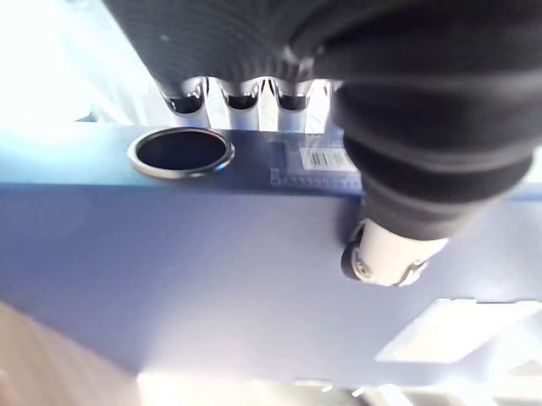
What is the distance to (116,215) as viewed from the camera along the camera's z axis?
0.101 meters

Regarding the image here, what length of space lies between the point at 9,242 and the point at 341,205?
0.142m

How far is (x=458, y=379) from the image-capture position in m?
0.245

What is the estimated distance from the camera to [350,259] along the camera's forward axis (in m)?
0.106

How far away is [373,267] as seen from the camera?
0.096 metres

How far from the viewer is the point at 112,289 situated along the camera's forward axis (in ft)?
0.444

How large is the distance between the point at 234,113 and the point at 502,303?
0.537ft

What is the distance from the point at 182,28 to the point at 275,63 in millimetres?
24

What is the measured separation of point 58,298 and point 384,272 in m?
0.168

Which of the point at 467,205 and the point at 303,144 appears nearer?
the point at 467,205

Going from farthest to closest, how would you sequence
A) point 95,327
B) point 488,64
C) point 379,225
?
point 95,327 > point 379,225 > point 488,64

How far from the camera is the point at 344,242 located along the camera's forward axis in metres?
0.107

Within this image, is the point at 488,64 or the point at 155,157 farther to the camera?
the point at 155,157

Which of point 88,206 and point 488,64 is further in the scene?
point 88,206

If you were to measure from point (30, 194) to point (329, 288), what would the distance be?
0.130 m

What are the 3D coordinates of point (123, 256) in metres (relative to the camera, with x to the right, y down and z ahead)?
(-0.071, 0.021, 0.117)

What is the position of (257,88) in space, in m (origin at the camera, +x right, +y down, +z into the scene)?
(-0.009, -0.052, 0.109)

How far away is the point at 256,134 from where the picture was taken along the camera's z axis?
0.368 ft

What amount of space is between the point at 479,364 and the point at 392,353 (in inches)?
3.97

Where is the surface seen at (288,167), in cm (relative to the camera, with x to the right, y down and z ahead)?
(0.4, -1.7, 9.8)

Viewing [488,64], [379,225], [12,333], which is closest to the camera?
[488,64]

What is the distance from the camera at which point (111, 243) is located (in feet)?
0.365

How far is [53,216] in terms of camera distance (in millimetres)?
100
